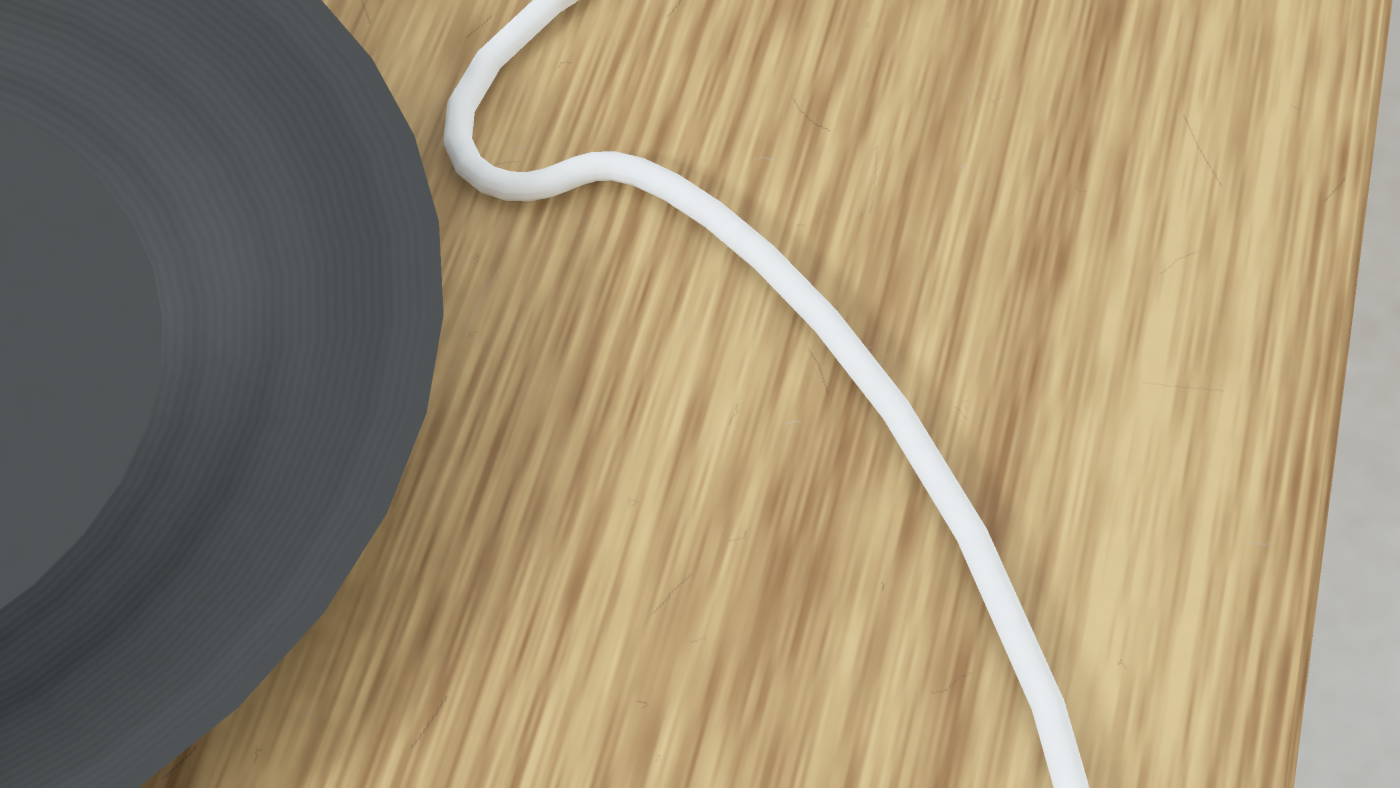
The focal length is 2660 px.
**How far away from the viewer does the point at (1181,337) sit?**
0.505 meters

**How far away from the viewer does the point at (956,511) sit?**
0.475 meters

**How far away from the viewer does the point at (1069,724) sit?**
0.450 meters

**How far away from the viewer does the point at (766,417) sit?**
0.493 meters

**How far away from the viewer does the point at (321,603) sit?**
0.443 meters

**How far away from the viewer does the point at (521,74) sit?**
0.543 meters

